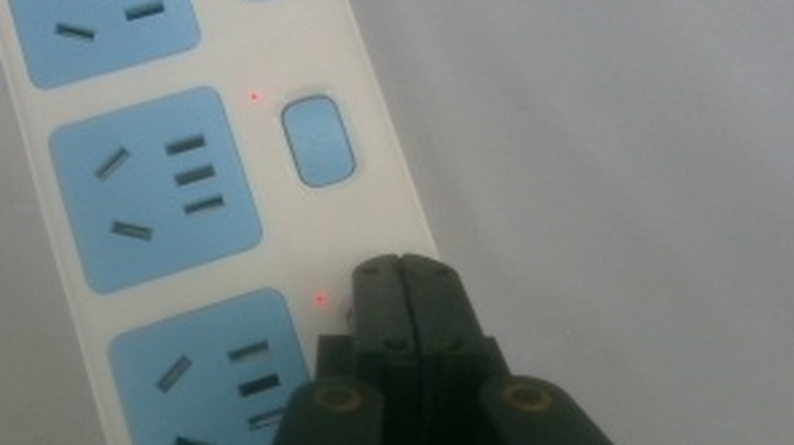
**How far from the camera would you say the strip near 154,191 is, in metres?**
0.113 m or so.

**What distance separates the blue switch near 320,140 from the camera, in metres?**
Approximately 0.117 m.

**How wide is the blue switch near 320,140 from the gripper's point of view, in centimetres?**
Best guess: 1.2 cm.

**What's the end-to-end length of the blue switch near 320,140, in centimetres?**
1.9 cm, roughly.

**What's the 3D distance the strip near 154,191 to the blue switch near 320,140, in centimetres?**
It's about 3.4 cm.

